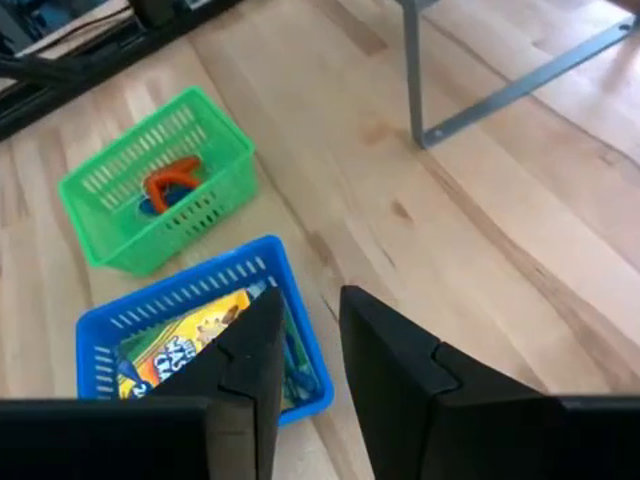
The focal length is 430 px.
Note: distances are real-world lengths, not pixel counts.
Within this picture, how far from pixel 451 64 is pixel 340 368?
283 millimetres

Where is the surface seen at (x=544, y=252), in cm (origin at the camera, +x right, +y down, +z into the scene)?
(14.7, 0.8, 30.1)

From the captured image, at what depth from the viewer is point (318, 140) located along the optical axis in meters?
0.390

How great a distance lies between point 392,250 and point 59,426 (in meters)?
0.301

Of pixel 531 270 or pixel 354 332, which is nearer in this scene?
pixel 354 332

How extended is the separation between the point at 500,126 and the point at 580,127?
54 mm

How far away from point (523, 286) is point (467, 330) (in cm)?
4.7

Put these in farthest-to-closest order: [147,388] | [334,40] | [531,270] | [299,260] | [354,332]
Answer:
[334,40] > [299,260] > [531,270] > [147,388] > [354,332]

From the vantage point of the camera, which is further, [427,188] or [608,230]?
[427,188]

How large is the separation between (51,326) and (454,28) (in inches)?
17.87

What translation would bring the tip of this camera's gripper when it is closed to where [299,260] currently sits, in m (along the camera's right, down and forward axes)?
(-0.017, -0.002, 0.227)

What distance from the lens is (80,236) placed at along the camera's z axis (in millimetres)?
322

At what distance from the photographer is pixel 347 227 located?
0.342 m

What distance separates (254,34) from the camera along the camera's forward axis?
0.488 m

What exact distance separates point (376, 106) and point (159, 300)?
249 millimetres

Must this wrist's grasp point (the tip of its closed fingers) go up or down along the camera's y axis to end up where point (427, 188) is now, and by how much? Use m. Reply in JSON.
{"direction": "up", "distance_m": 0.057}

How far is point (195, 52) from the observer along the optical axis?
0.498 meters

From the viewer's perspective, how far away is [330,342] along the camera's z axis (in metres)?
0.301

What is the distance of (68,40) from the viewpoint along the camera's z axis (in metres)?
0.551

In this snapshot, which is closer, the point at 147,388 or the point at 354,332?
the point at 354,332

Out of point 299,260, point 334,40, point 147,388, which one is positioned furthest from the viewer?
point 334,40

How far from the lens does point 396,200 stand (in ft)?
1.126

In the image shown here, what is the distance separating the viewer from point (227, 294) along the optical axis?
30.1 centimetres

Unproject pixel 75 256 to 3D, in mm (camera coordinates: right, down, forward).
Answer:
(-230, 16, 389)

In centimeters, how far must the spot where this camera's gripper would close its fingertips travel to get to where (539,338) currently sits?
21.6

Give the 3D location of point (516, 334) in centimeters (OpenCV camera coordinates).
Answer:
(12.0, 5.8, 28.0)

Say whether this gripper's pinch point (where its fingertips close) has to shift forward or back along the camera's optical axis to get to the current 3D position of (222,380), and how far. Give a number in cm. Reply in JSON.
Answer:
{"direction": "back", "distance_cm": 4.8}
